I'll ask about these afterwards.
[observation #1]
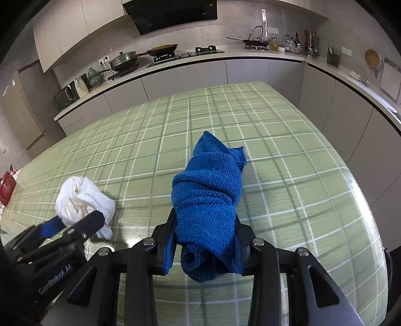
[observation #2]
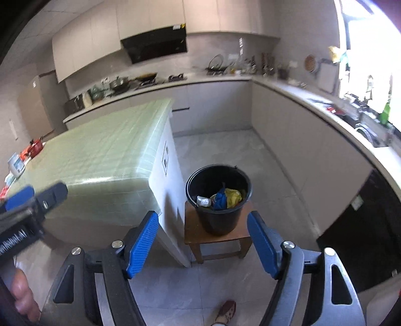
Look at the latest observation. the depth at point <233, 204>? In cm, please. 58.6 cm
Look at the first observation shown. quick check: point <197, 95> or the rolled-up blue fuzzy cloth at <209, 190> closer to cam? the rolled-up blue fuzzy cloth at <209, 190>
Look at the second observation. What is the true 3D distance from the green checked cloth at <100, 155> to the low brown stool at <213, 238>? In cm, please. 55.4 cm
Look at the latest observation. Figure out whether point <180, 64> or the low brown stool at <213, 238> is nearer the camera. the low brown stool at <213, 238>
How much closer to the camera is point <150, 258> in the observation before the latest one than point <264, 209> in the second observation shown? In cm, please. 109.8 cm
